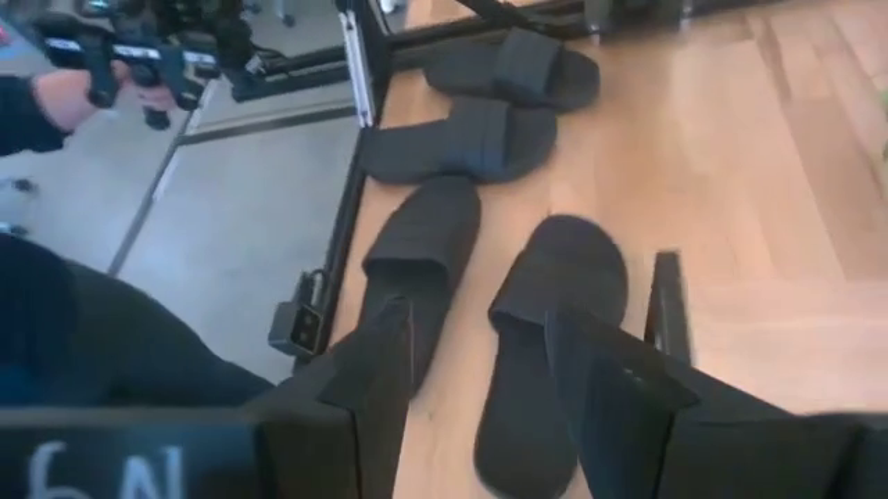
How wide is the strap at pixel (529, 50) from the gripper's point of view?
7.0 cm
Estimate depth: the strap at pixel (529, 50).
56.1 cm
